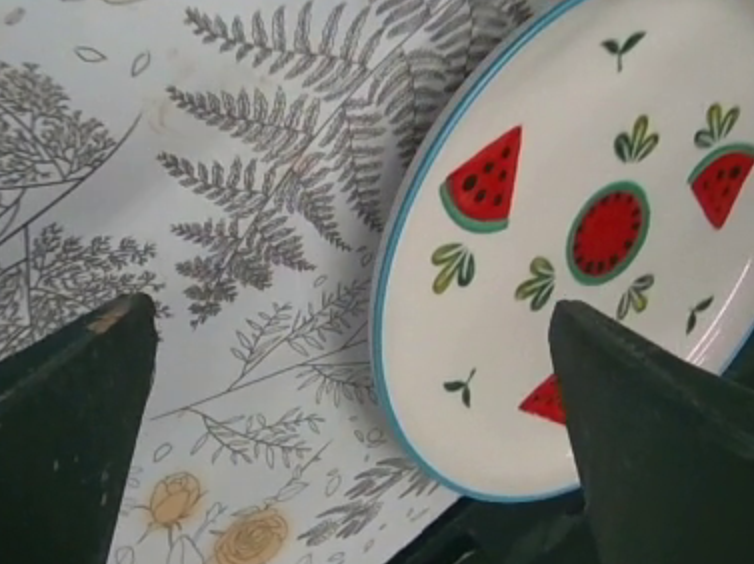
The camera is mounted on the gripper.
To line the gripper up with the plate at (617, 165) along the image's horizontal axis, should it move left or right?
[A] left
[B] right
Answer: B
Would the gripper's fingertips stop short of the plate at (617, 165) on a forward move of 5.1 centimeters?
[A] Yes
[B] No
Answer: A
